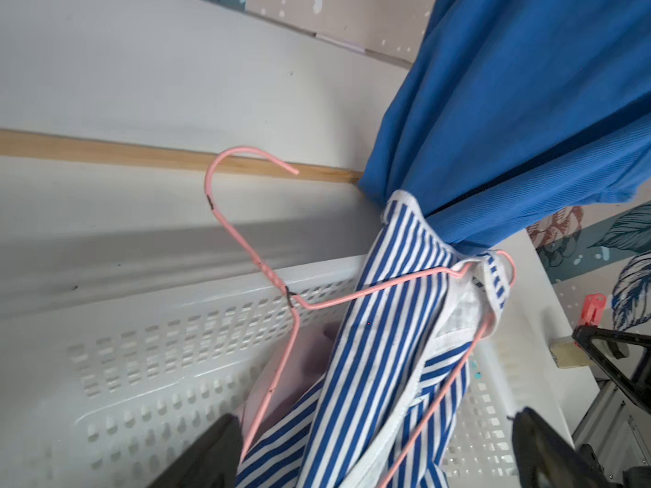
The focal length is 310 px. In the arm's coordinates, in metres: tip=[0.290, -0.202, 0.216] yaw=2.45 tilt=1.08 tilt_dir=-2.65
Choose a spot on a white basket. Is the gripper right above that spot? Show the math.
White basket: at (76, 395)
Where the gripper would land: (223, 426)
Gap right in the image ≈ -0.092 m
Gap up in the image ≈ 0.015 m
Image right, in the arm's axes = (cos(yaw), sin(yaw)) = (cos(2.45), sin(2.45)) = (-0.770, 0.638)
Image up, in the arm's axes = (-sin(yaw), cos(yaw)) = (-0.638, -0.770)
Move = gap right × image right + gap up × image up = -0.092 × (-0.770, 0.638) + 0.015 × (-0.638, -0.770) = (0.061, -0.070) m
Goal = tip + move = (0.290, -0.202) + (0.061, -0.070) = (0.351, -0.272) m
Length of the move = √(0.061² + (-0.070)²) = 0.093 m
Lined up (within 0.02 m)? 0.093 ≥ 0.02, so no
